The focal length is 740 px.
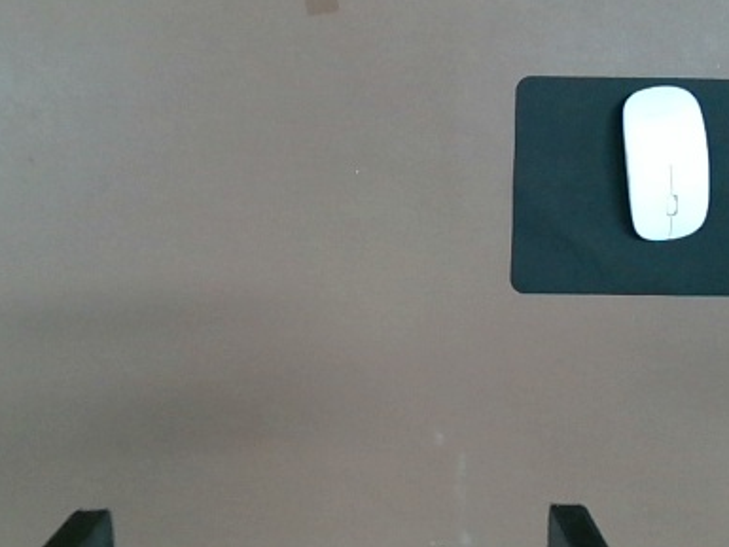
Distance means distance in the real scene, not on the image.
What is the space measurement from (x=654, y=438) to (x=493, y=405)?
0.130m

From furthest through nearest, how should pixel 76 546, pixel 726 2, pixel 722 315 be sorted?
pixel 722 315 > pixel 726 2 > pixel 76 546

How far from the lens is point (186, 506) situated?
1.966 ft

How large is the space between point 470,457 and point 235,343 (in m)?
0.205

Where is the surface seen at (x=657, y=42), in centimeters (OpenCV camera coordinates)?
(21.7, -17.1, 52.8)

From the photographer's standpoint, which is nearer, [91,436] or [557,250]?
[557,250]

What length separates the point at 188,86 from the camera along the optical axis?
546 mm

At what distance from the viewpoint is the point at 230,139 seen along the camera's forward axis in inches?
21.69

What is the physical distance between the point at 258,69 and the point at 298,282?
0.164 meters

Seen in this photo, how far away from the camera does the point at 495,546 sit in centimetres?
59.5

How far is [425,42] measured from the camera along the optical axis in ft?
1.753

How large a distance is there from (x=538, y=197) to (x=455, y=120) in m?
0.086

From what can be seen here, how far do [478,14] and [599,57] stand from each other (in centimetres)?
9.5

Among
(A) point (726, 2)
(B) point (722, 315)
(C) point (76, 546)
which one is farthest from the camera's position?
(B) point (722, 315)

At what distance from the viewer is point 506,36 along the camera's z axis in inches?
20.93

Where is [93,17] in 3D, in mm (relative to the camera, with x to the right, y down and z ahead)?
(-201, -190, 541)

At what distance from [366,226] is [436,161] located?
7.2 centimetres

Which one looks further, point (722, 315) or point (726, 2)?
point (722, 315)

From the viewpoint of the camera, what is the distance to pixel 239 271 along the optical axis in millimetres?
567

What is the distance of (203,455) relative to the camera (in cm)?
59.2

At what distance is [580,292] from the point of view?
560 millimetres

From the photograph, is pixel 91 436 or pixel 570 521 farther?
pixel 91 436

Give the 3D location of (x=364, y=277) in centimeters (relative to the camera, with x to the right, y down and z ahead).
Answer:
(0.0, 0.2, 56.4)
